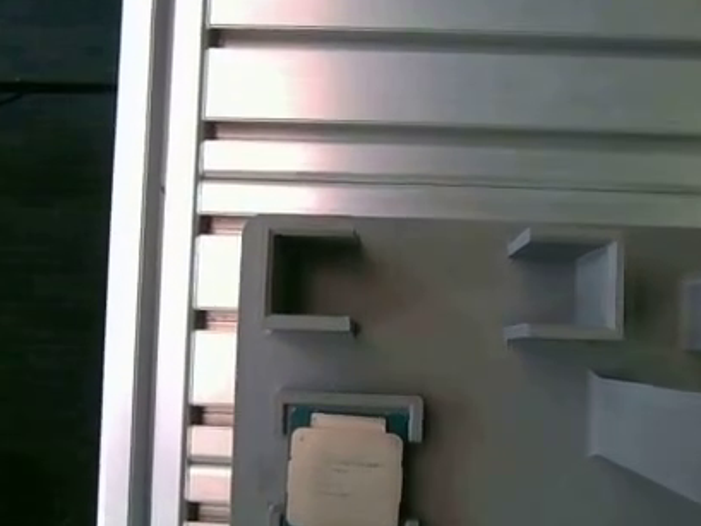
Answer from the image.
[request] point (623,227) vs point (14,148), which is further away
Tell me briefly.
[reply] That's point (14,148).
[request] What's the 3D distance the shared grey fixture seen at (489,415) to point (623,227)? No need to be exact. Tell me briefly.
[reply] My estimate is 9 cm.
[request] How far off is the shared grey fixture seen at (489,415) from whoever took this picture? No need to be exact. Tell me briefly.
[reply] Around 27 cm.
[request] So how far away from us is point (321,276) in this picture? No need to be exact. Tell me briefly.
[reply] I'd estimate 28 cm.
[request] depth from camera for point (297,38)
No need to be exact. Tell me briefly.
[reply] 30 cm.
